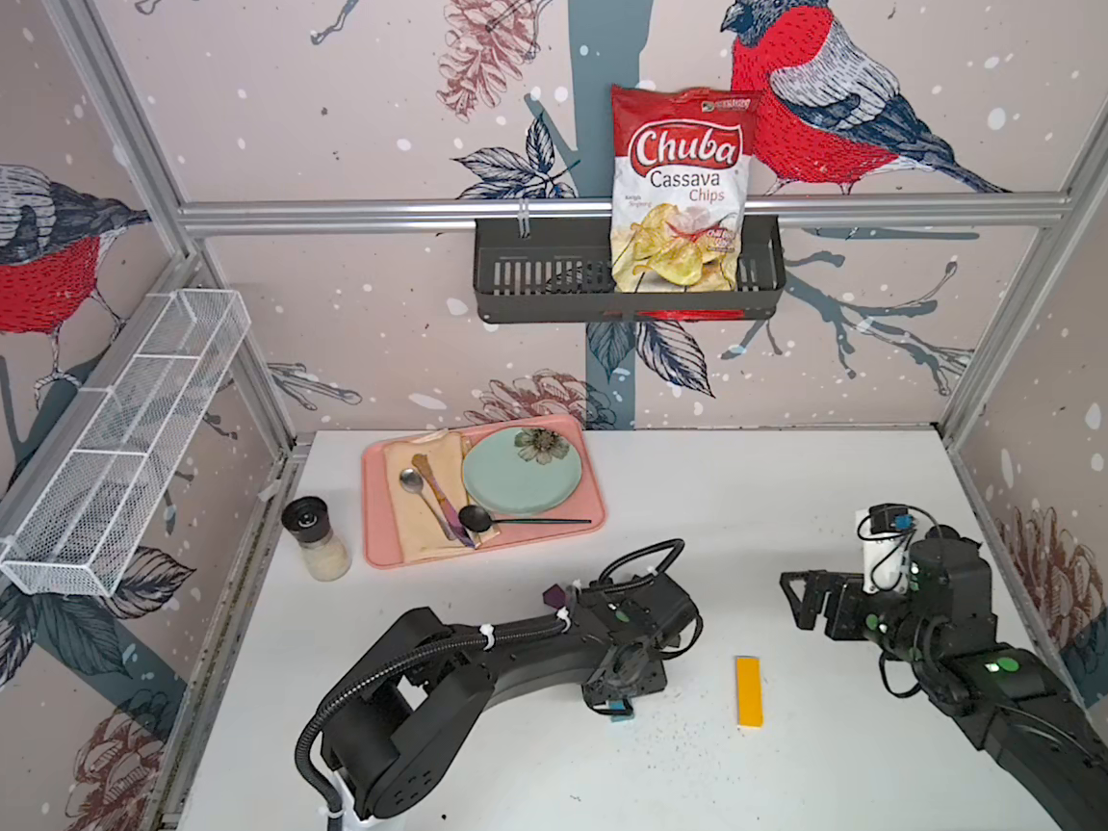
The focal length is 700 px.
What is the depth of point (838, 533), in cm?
109.2
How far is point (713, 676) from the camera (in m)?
0.947
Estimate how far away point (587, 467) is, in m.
1.171
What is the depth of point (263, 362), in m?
1.148
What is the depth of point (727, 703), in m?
0.921
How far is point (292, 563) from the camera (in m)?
1.057
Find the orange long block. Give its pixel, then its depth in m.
(751, 676), 0.942 m
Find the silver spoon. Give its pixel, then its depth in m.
(410, 480), 1.145 m
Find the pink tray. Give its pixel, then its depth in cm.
(585, 506), 112.2 cm
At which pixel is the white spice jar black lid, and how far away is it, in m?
(323, 553), 1.008 m
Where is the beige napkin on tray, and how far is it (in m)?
(425, 538), 1.077 m
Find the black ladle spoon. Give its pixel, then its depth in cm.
(471, 518), 109.0 cm
